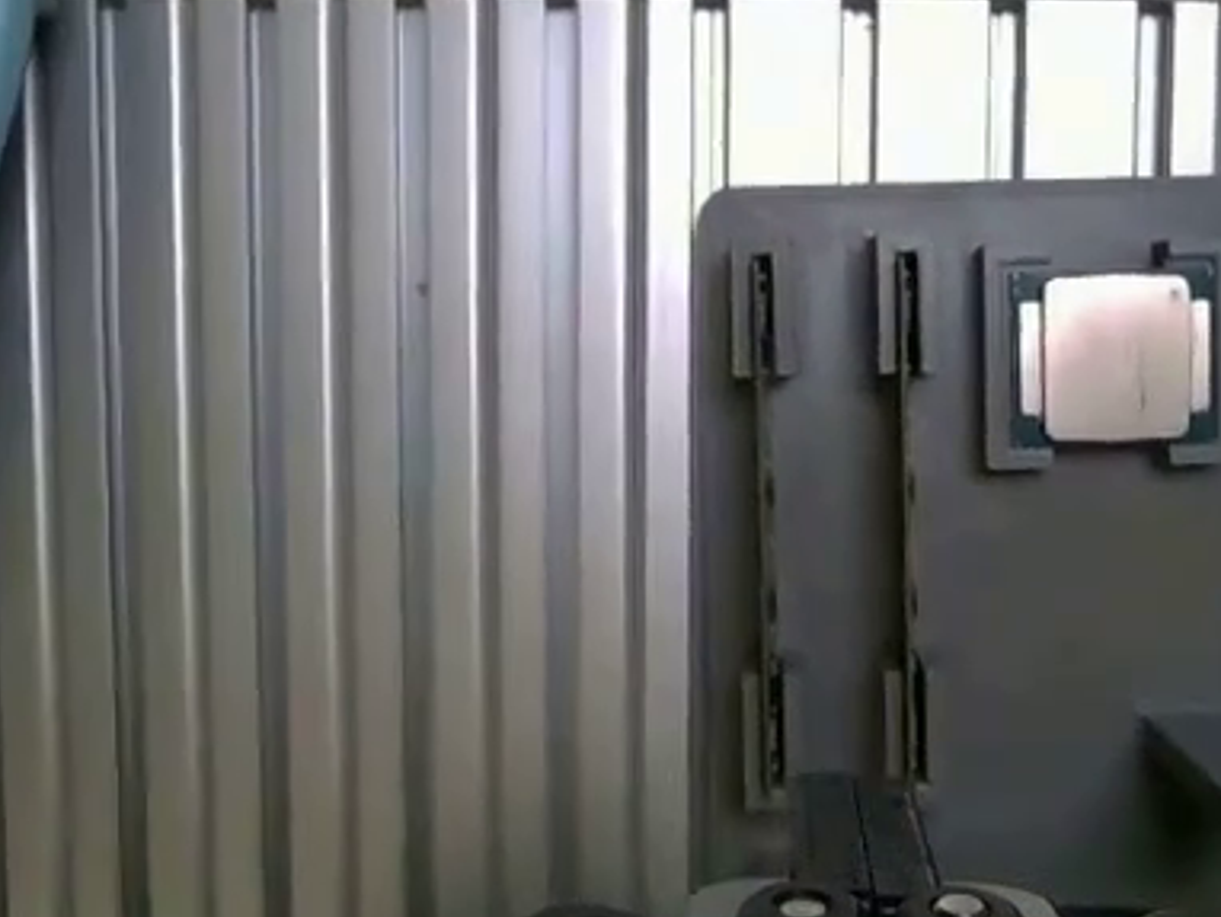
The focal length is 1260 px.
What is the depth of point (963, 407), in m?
0.33
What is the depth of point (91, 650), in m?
0.34
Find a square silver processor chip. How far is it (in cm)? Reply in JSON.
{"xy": [1113, 385], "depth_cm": 32.0}
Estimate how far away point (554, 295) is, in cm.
34.2
